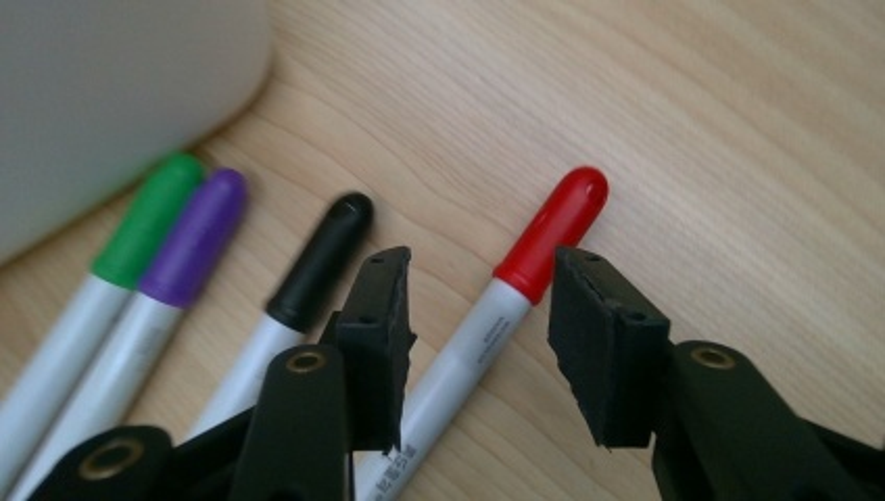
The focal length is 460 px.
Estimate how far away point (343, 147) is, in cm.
16.1
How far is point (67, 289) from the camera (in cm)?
15.6
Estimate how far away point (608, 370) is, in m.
0.072
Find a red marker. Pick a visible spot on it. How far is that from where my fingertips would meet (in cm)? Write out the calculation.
Where the fingertips would meet: at (477, 277), depth ≈ 11.2 cm
Red marker: at (501, 303), depth ≈ 13.9 cm
Ahead = object depth - fingertip depth = 13.9 - 11.2 = 2.7 cm
Right of the fingertips ≈ 1.0 cm
Down from the fingertips ≈ 1.0 cm
Total distance = √(ahead² + right² + down²) = √(2.7² + 1.0² + 1.0²) = 3.0 cm
